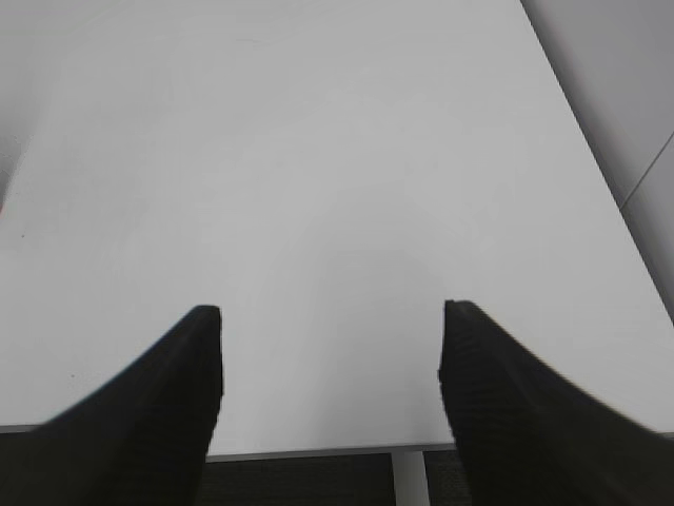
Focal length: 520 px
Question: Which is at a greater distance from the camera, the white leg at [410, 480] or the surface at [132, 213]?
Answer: the white leg at [410, 480]

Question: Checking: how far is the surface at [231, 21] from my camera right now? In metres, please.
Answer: 0.588m

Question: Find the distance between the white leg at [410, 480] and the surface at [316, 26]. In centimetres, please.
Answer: 77.4cm

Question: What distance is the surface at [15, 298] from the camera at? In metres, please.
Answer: 0.383m

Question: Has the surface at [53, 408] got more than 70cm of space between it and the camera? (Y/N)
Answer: N

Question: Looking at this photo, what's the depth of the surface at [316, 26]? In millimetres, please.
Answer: 584mm

